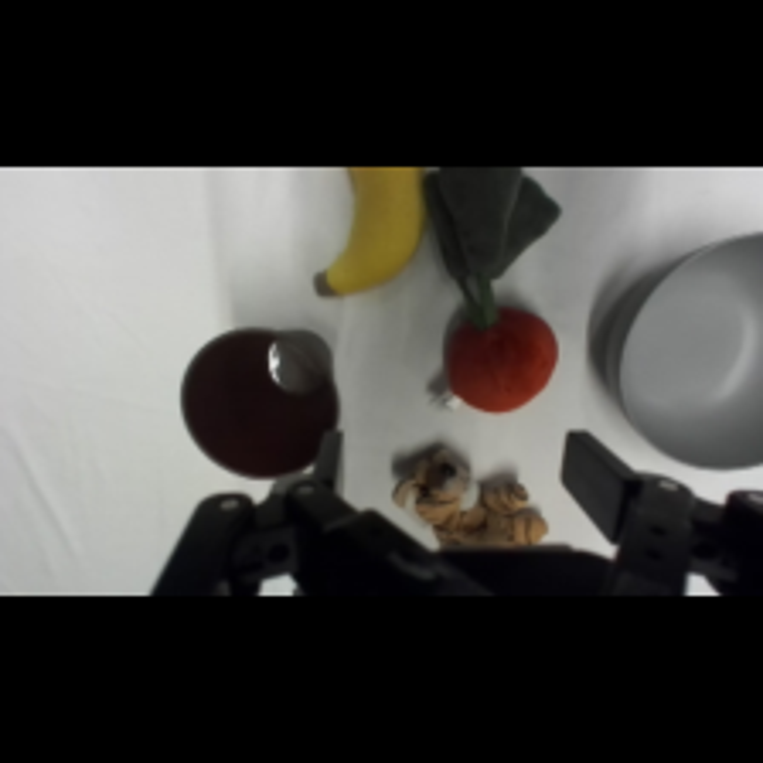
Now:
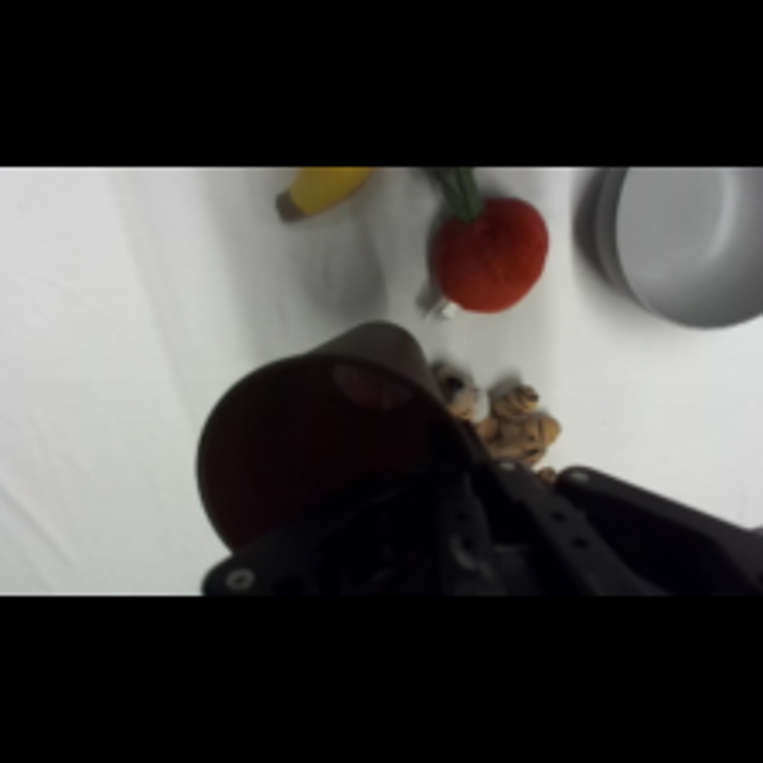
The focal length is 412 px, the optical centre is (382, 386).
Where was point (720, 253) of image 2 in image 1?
[733, 393]
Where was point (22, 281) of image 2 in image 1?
[90, 309]
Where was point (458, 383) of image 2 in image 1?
[451, 469]
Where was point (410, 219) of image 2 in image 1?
[433, 312]
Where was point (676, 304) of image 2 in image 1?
[679, 435]
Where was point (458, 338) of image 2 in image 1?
[461, 425]
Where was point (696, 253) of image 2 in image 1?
[709, 388]
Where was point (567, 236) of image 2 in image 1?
[582, 350]
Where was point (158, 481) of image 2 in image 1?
[162, 501]
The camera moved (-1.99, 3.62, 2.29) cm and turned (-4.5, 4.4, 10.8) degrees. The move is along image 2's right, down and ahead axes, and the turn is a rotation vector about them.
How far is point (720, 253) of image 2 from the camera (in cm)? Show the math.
In image 1: (733, 393)
Lens distortion: small
Without the rotation = (733, 393) rotated by (4.5, -4.4, -10.8) degrees = (677, 302)
Parallax in y = 302 - 253 = 49 px
Pixels from centre = 302 - 386 = -84 px
Depth = (focal length * move down - pixels from centre * move ahead) / parallax = (412 * 3.62 - (-84) * 2.29) / 49 = (1491.44 - (-192.36)) / 49 = 1683.8 / 49 = 34.4 cm
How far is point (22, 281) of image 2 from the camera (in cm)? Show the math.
In image 1: (90, 309)
Lens distortion: small
Without the rotation = (90, 309) rotated by (4.5, -4.4, -10.8) degrees = (22, 333)
Parallax in y = 333 - 281 = 52 px
Pixels from centre = 333 - 386 = -53 px
Depth = (focal length * move down - pixels from centre * move ahead) / parallax = (412 * 3.62 - (-53) * 2.29) / 52 = (1491.44 - (-121.37)) / 52 = 1612.81 / 52 = 31.0 cm
